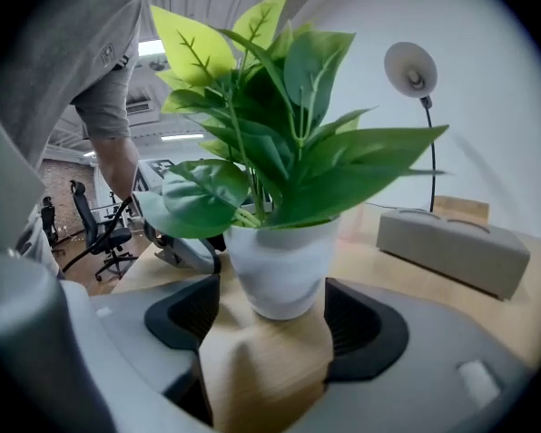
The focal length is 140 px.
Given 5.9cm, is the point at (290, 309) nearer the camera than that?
No
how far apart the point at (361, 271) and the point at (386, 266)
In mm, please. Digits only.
46
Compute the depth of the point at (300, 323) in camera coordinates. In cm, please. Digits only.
11.3
